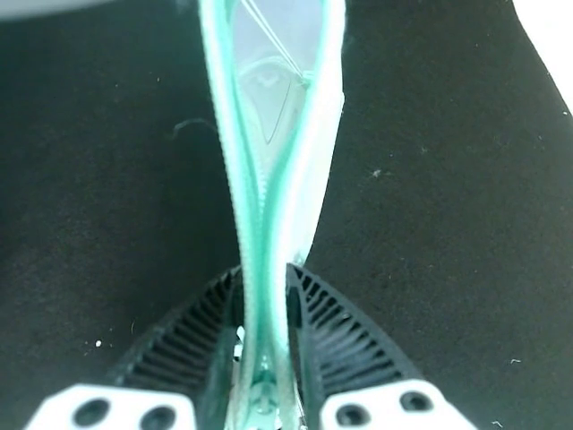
[request] Please determine how far apart the surface at column 369, row 339 and the surface at column 200, row 399 are. No need to be exact.
[reply] Approximately 4 cm
[request] What depth would a depth sensor at the camera report for the surface at column 169, row 327? No need to be exact.
[reply] Approximately 10 cm
[request] Range to the surface at column 371, row 265? No need to be exact.
[reply] Approximately 25 cm
[request] Estimate the distance from the camera to the surface at column 413, row 244. No need to be exact.
[reply] Approximately 26 cm
